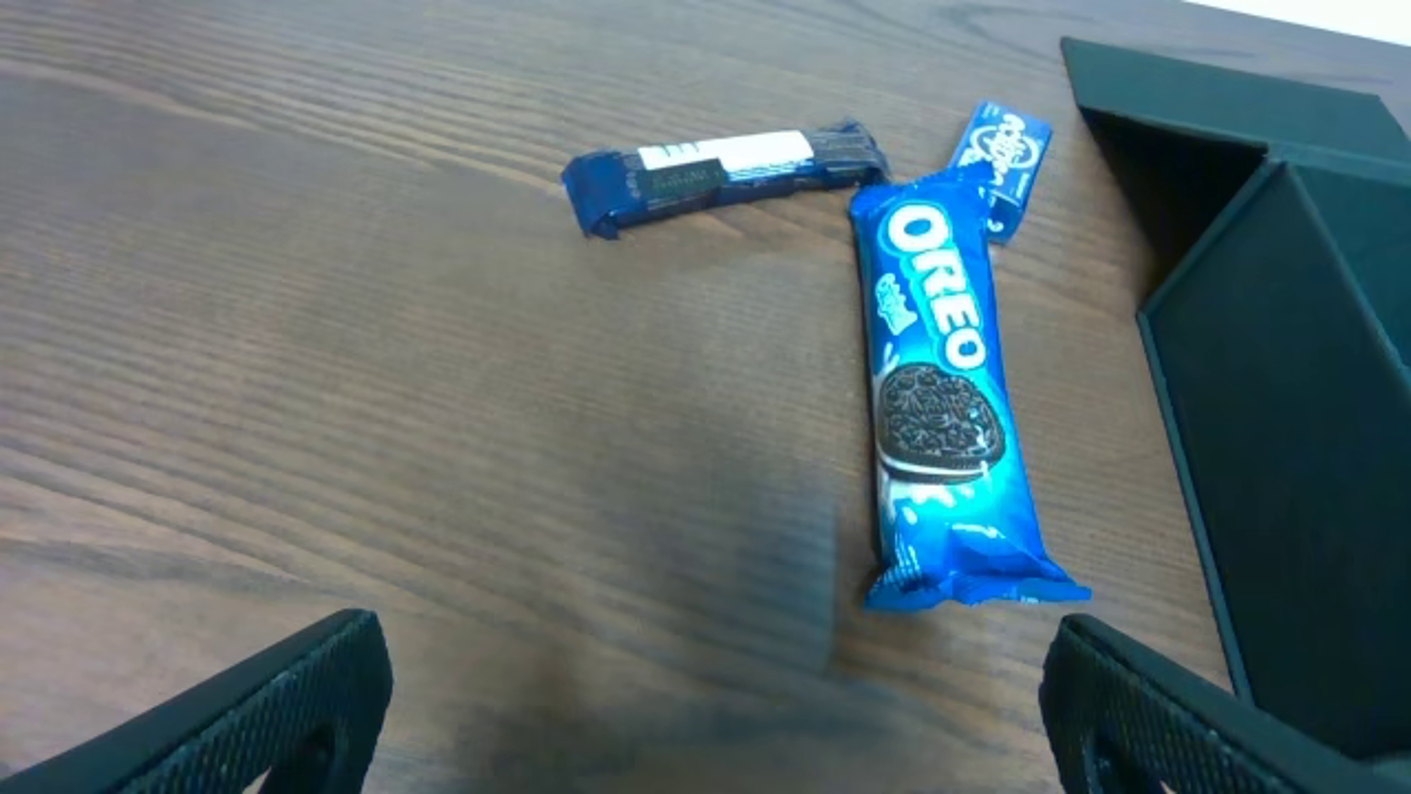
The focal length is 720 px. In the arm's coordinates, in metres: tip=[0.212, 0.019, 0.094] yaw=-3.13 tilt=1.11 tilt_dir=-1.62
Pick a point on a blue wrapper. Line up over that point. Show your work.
Blue wrapper: pixel (957, 521)
Spot straight below the gripper: (659, 784)
Offset right in the picture ≈ 0.075 m
Offset up in the picture ≈ 0.058 m
Picture right, in the arm's axes = (cos(yaw), sin(yaw)) = (cos(-3.13), sin(-3.13)) = (-1.000, -0.012)
Picture up, in the arm's axes = (-sin(yaw), cos(yaw)) = (0.012, -1.000)
Move = offset right × picture right + offset up × picture up = 0.075 × (-1.000, -0.012) + 0.058 × (0.012, -1.000) = (-0.074, -0.059) m
New position = tip + move = (0.212, 0.019) + (-0.074, -0.059) = (0.138, -0.040) m
Distance to move = √((-0.074)² + (-0.059)²) = 0.095 m
Lined up before the move (within 0.02 m)? 0.095 ≥ 0.02, so no
